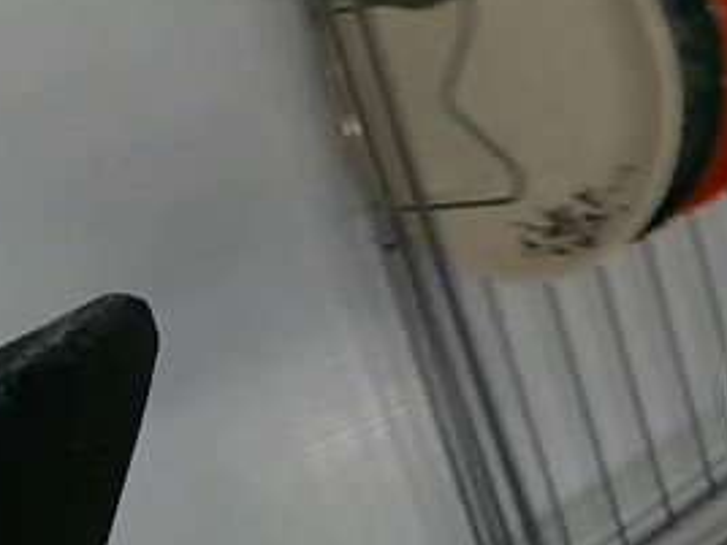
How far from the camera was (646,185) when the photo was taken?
1.116 ft

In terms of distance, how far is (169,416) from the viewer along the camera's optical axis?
1.351ft

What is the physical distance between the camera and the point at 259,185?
41.6 cm

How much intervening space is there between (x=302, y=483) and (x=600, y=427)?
154mm

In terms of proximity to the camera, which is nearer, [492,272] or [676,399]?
[492,272]

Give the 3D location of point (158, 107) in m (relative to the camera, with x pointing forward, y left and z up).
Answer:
(0.395, 0.074, 0.061)

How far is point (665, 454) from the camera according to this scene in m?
0.532

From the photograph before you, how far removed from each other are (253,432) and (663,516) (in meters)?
0.232

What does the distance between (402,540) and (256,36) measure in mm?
220

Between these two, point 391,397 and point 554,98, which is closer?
point 554,98

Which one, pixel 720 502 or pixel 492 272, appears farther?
pixel 720 502

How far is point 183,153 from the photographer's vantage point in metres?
0.402

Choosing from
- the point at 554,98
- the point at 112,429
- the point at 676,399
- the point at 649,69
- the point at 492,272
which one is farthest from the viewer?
the point at 676,399

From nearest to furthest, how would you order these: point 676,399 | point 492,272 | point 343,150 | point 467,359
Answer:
point 492,272 < point 343,150 < point 467,359 < point 676,399

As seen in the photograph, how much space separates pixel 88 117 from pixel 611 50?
0.602 feet

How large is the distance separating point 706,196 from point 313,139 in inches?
6.05

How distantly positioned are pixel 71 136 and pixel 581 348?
0.248 meters

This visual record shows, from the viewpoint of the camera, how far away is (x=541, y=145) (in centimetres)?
36.4

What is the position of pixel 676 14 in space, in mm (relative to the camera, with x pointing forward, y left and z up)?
(320, -97, 80)

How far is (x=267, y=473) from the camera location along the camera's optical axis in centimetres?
43.3

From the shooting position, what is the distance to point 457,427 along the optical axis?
473mm

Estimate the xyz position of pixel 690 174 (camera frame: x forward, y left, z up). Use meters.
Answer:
(0.343, -0.108, 0.032)

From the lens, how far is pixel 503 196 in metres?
0.383
